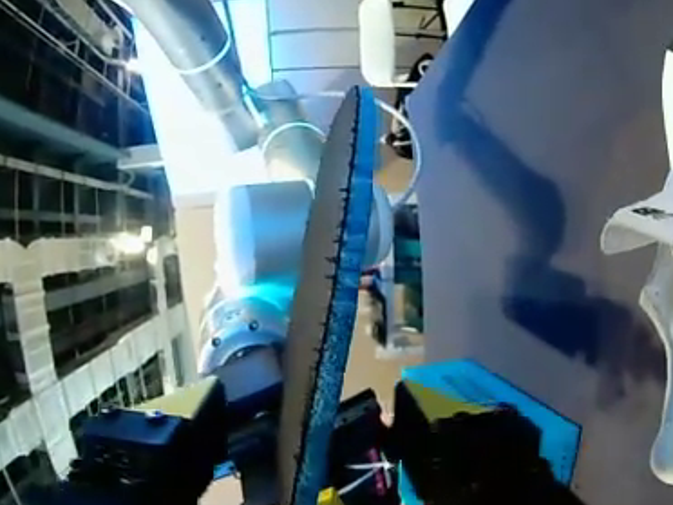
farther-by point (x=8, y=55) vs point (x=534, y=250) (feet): 7.0
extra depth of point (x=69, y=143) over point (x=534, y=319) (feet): 10.4
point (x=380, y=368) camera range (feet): 8.7
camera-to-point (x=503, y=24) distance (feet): 1.5
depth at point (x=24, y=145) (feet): 10.5
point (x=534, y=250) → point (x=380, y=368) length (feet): 7.6
